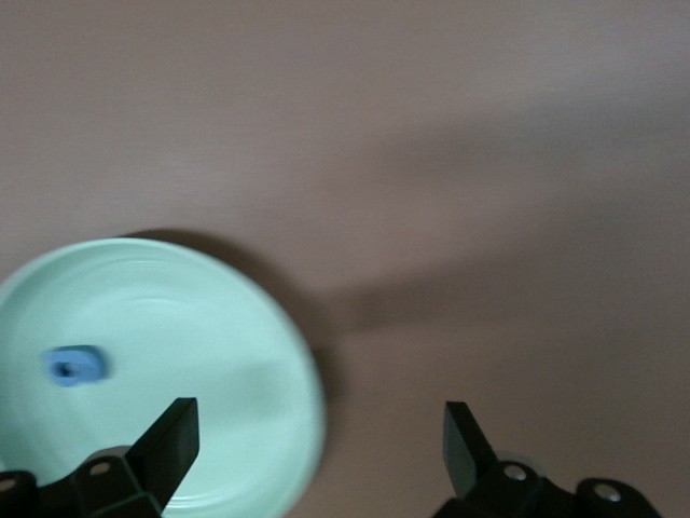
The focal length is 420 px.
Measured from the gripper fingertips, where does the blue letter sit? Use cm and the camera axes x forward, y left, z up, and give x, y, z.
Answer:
(8.3, 15.3, 0.1)
